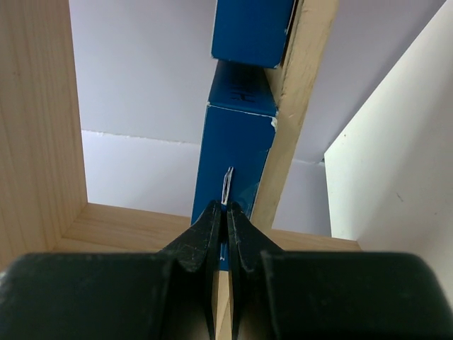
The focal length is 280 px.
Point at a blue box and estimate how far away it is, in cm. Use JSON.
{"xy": [250, 27], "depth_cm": 12.3}
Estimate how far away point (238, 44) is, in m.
0.127
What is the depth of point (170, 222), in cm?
40.0
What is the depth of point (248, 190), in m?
0.143
